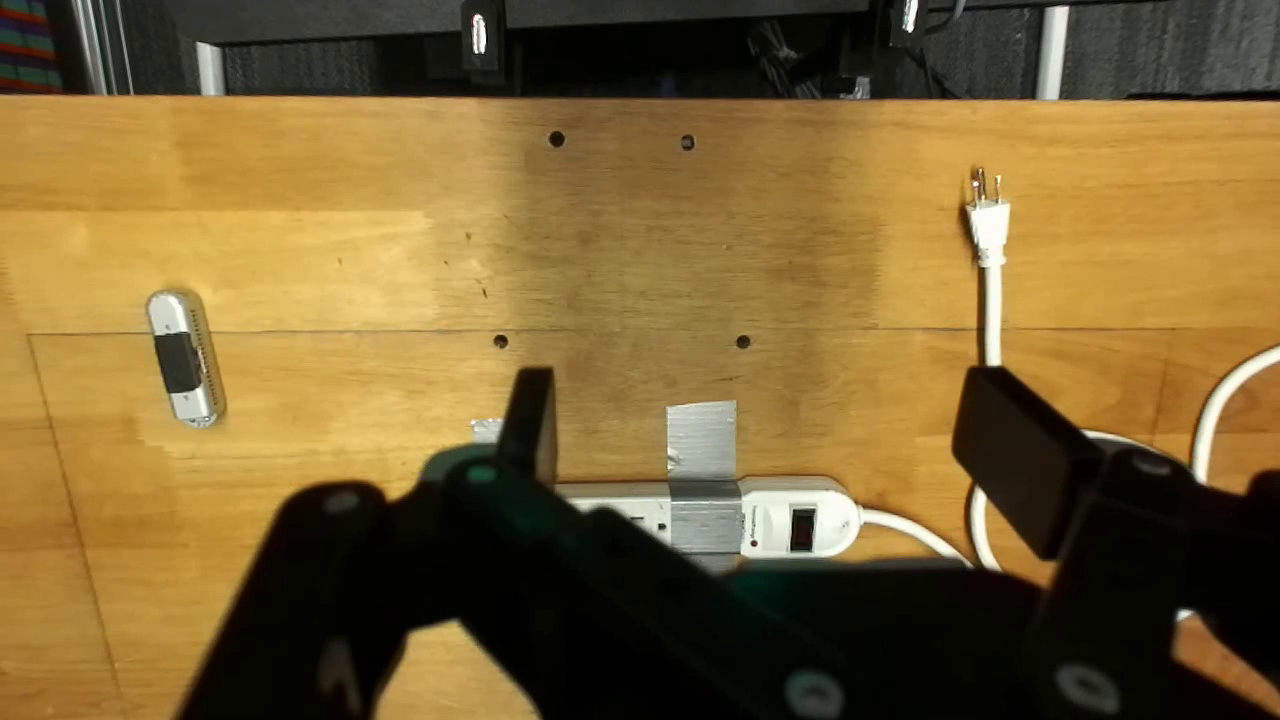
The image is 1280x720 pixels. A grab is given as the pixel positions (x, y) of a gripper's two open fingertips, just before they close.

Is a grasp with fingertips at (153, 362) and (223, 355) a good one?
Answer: Yes

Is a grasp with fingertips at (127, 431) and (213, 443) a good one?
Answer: No

